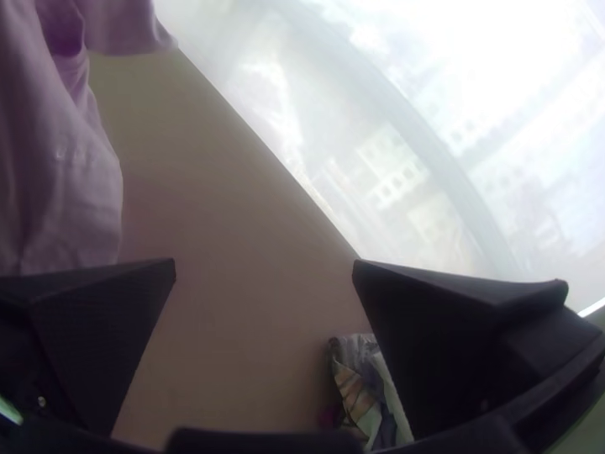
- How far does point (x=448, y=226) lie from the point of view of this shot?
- around 66.3 cm
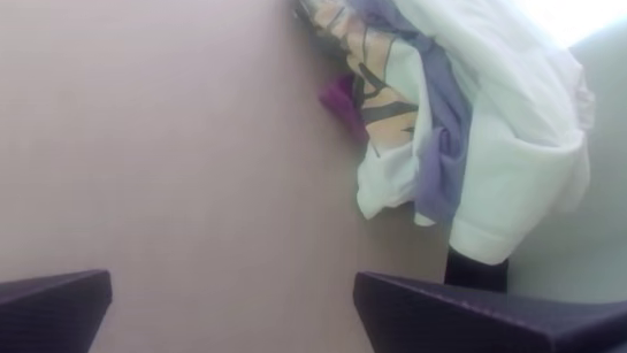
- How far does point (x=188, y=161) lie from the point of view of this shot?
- around 25.9 cm
